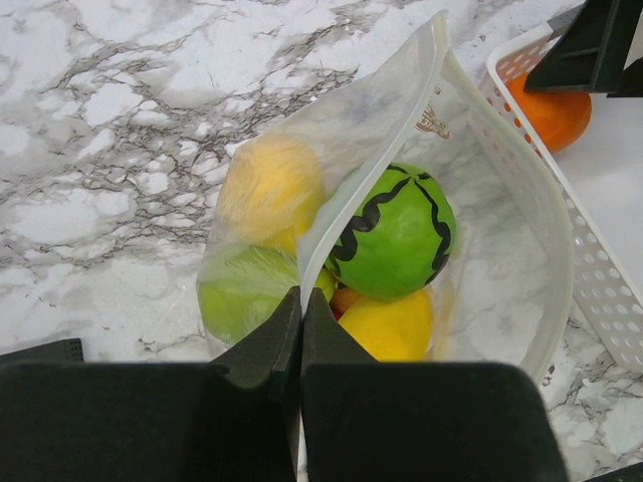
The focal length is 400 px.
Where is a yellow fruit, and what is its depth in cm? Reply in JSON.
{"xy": [394, 330], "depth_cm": 22.8}
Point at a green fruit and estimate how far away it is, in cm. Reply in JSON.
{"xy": [394, 246], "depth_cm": 20.3}
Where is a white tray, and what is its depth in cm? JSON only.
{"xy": [597, 171], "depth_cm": 37.0}
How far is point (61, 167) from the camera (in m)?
0.374
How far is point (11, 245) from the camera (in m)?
0.361
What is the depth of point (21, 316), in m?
0.349
